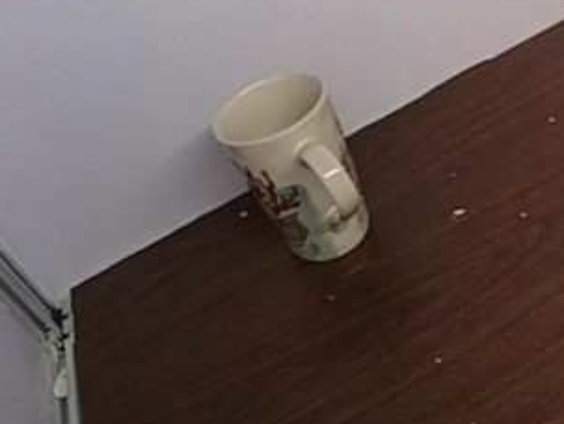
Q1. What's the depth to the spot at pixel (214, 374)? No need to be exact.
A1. About 48 cm from the camera.

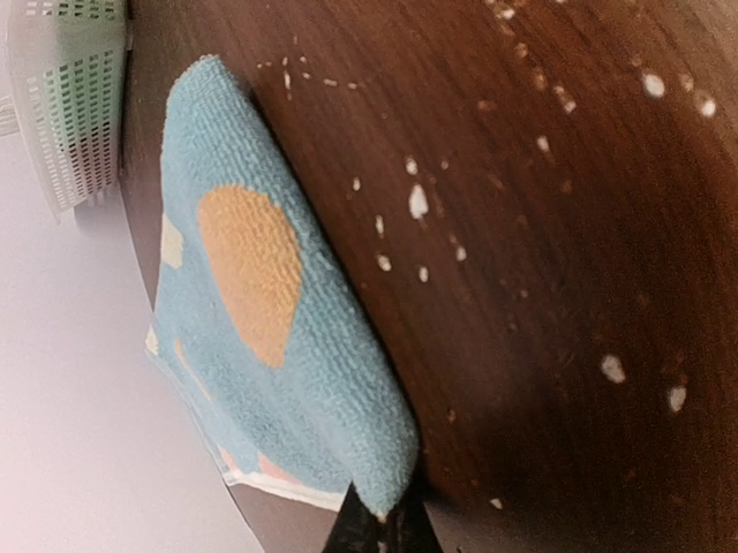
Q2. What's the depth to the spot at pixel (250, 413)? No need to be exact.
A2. About 14 cm from the camera.

